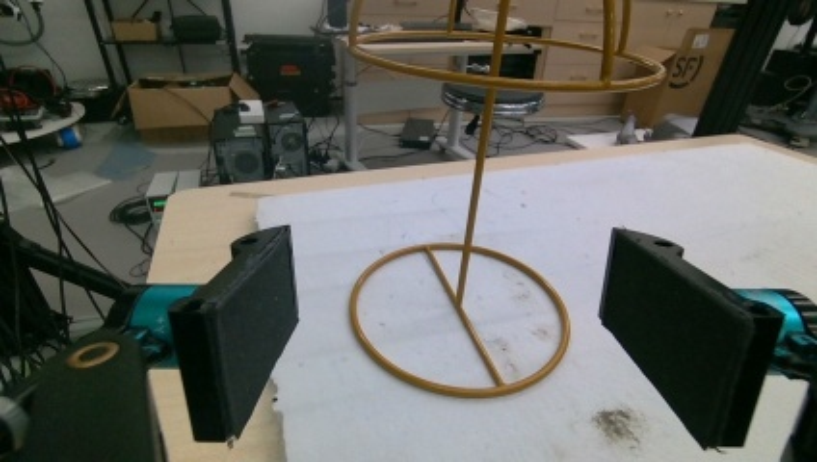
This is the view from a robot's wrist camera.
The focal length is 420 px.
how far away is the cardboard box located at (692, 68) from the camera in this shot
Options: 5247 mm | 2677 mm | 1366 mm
2677 mm
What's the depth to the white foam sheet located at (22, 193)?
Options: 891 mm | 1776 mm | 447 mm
1776 mm
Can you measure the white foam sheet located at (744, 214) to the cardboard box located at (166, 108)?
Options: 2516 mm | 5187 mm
2516 mm
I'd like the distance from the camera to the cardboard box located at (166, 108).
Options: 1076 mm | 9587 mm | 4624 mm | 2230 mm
2230 mm
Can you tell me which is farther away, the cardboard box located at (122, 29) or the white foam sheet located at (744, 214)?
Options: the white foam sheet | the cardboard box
the cardboard box
